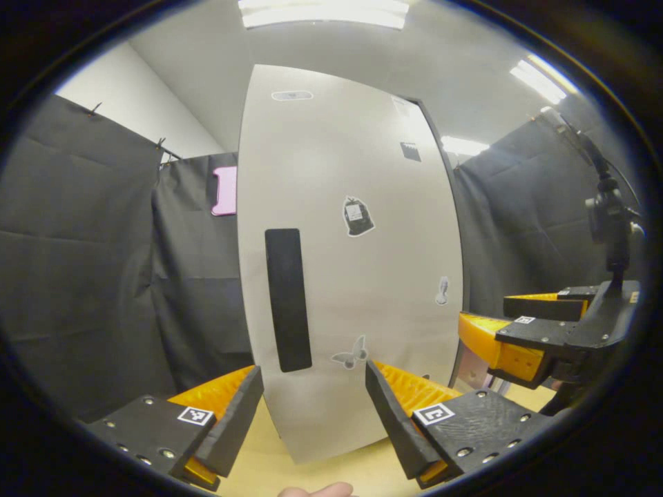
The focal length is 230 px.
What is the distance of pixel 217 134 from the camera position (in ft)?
7.02

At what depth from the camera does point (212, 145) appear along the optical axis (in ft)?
7.17

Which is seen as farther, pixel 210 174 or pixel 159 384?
pixel 210 174

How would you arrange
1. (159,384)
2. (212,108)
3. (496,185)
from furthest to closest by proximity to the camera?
1. (212,108)
2. (496,185)
3. (159,384)

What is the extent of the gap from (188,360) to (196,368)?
0.182 ft

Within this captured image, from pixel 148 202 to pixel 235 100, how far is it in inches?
69.34

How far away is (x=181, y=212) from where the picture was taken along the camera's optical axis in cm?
90.6

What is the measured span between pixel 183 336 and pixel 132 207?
733 millimetres

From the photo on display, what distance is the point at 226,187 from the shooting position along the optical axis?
3.326ft

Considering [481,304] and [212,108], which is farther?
[212,108]

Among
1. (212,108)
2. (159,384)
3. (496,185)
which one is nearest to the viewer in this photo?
(159,384)

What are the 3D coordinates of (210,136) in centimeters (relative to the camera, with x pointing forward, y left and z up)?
(211.4, 147.2, 161.0)

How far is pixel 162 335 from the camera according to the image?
72.2 centimetres

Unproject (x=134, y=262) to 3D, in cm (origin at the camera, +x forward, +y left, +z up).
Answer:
(68.2, 86.3, -6.7)

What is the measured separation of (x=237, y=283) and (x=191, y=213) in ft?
1.53

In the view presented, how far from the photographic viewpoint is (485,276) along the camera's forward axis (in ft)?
3.37

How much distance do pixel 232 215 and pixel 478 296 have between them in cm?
141.5

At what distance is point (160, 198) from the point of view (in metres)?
0.88

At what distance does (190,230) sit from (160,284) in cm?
33.4

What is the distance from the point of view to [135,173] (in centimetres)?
71.2

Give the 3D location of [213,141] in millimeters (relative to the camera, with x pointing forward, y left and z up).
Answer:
(2175, 1449, 1539)

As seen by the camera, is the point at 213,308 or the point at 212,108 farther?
the point at 212,108

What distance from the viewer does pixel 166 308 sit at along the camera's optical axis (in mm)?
762
